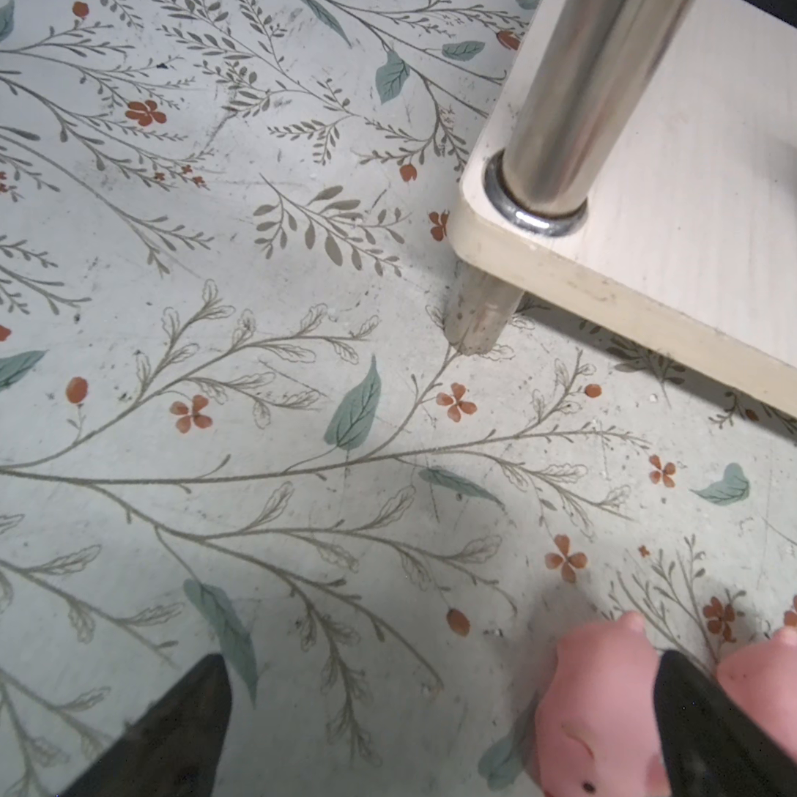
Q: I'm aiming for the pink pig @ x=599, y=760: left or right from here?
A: right
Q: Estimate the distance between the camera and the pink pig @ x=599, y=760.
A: approximately 4.7 inches
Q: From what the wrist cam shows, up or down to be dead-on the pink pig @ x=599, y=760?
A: down
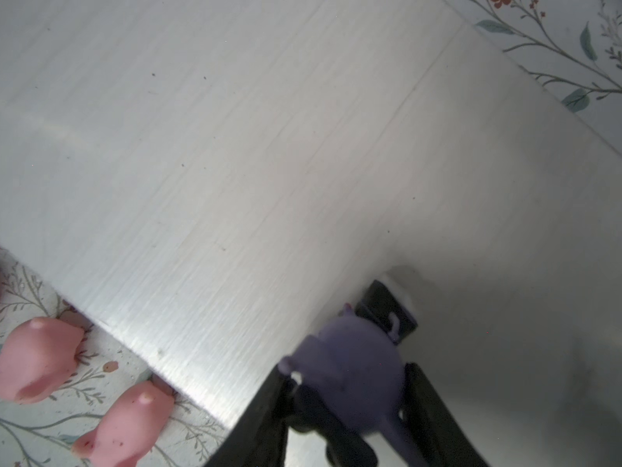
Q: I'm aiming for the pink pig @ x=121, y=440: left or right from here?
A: left
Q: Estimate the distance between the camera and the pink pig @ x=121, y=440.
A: approximately 5.6 inches
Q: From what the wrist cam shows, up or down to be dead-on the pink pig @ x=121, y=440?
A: down
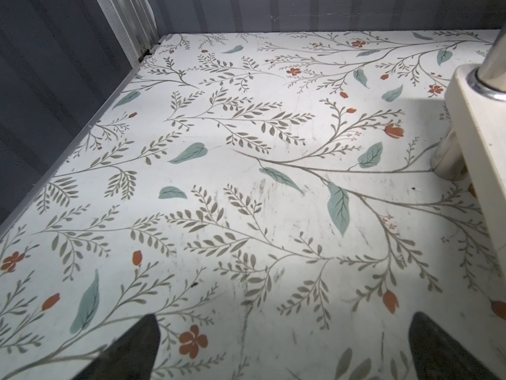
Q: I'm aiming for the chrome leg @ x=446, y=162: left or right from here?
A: right
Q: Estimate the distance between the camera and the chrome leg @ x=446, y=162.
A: approximately 6.9 inches
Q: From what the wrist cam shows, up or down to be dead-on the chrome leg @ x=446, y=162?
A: up
